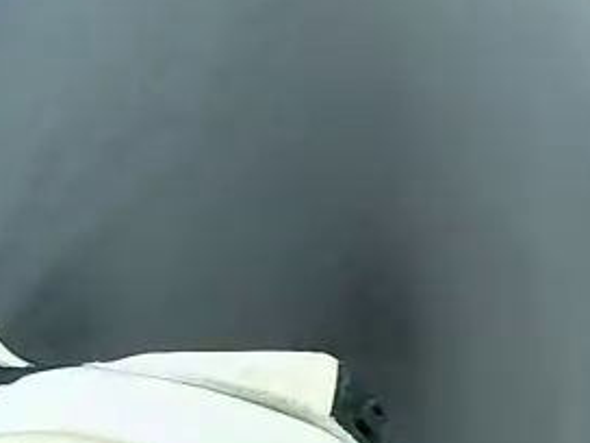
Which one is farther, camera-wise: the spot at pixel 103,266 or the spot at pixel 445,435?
the spot at pixel 103,266
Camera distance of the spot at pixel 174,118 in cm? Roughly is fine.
31 centimeters
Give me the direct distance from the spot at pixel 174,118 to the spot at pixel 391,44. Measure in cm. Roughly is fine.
17 centimeters
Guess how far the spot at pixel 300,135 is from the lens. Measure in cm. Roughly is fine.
31 centimeters
